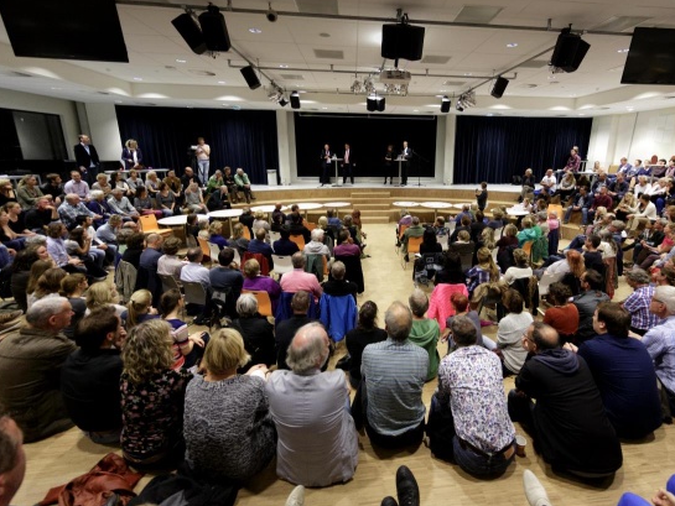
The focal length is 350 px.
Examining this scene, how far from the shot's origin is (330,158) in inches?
491

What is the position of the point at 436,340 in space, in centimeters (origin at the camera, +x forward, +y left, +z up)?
(285, -85, -71)

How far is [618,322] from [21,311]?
5.67 metres

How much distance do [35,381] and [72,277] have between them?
1129mm

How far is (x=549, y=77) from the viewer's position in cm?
708

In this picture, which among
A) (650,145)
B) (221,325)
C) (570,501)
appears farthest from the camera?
(650,145)

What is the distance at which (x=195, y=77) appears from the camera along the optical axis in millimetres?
9386

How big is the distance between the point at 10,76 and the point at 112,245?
4.93 meters

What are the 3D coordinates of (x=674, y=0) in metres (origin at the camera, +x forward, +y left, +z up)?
(3.01, -3.66, 2.75)

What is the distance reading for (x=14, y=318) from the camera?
4.12 m

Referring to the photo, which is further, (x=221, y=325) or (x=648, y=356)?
(x=221, y=325)

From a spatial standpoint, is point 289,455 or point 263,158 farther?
point 263,158

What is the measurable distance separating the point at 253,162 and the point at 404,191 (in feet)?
21.5

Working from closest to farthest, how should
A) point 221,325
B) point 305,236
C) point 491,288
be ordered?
point 491,288 < point 221,325 < point 305,236

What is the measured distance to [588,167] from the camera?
13384 mm

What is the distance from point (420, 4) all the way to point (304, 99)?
8179 mm

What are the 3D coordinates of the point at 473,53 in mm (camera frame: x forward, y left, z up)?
(5582, -2446, 3562)

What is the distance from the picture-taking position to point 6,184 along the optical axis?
24.1 ft

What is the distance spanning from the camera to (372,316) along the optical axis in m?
2.85

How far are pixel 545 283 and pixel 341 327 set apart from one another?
9.22 feet

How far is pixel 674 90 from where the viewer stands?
668 centimetres

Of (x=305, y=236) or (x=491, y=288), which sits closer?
(x=491, y=288)

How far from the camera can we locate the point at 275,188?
12.5 metres
